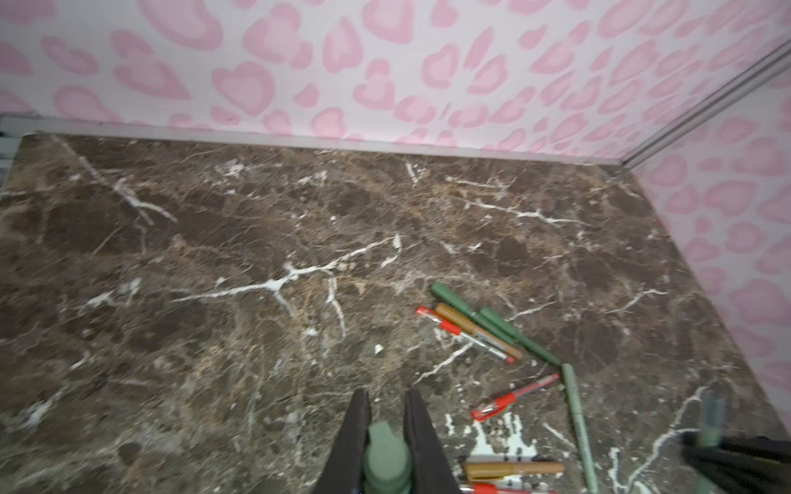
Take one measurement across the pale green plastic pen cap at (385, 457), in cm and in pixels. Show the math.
Physical span ≈ 1.1 cm
Opposite edges: (364, 457), (409, 457)
Apparent span = 409 - 364 = 45 px
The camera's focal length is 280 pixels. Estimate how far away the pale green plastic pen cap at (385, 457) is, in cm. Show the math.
Depth = focal length · physical span / apparent span = 280 · 1.1 / 45 = 6.8 cm
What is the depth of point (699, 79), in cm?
53.3
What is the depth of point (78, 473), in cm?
22.3
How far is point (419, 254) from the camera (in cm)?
40.8
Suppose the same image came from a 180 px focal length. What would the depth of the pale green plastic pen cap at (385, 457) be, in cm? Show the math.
Depth = focal length · physical span / apparent span = 180 · 1.1 / 45 = 4.4 cm
